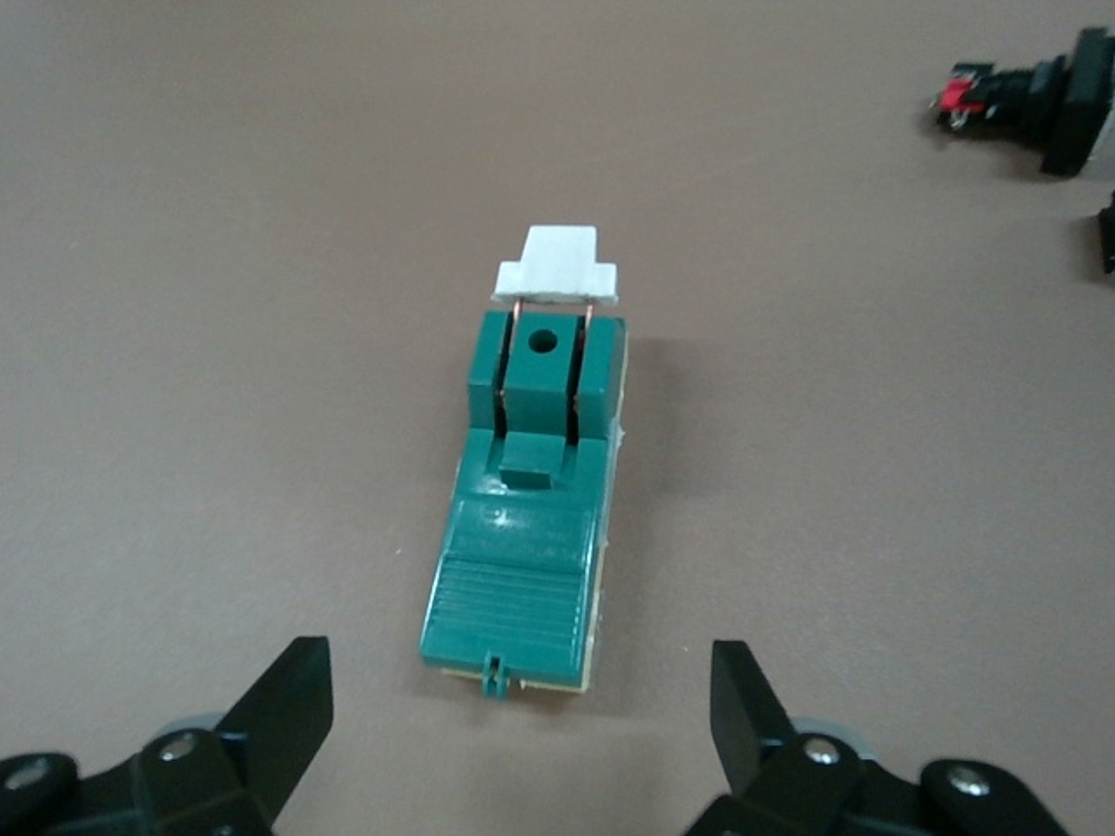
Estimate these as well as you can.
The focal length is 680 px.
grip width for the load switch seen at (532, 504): 4.5 cm.
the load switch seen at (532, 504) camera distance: 19.3 cm.
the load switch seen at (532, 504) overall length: 14.1 cm.
